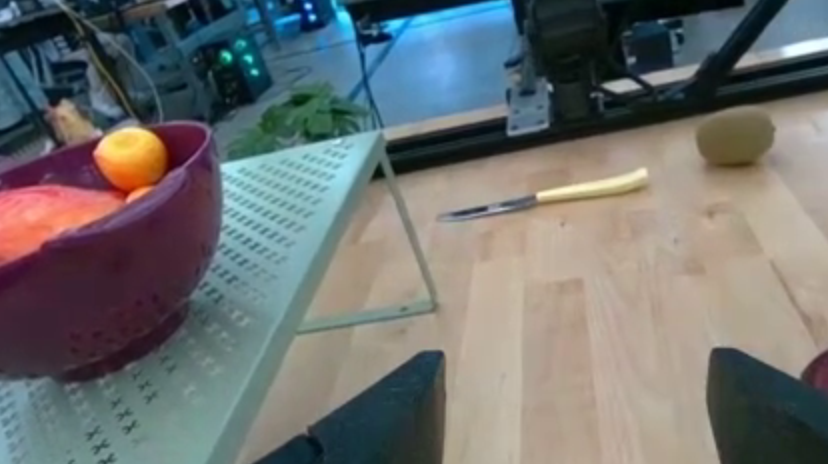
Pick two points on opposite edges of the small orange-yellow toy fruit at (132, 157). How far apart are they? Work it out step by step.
Physical span: about 3.0 cm
Opposite edges: (101, 168), (164, 147)
Span in pixels = sqrt((164 - 101)^2 + (168 - 147)^2) = 66 px
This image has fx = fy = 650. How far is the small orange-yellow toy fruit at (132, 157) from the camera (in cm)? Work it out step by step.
Distance from the camera = focal length * physical span / span in pixels = 650 * 3.0 / 66 = 29.5 cm
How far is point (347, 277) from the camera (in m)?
0.606
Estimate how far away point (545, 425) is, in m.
0.400
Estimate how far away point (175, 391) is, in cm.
25.0
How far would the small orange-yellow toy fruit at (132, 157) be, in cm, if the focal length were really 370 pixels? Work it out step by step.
Distance from the camera = focal length * physical span / span in pixels = 370 * 3.0 / 66 = 16.8 cm
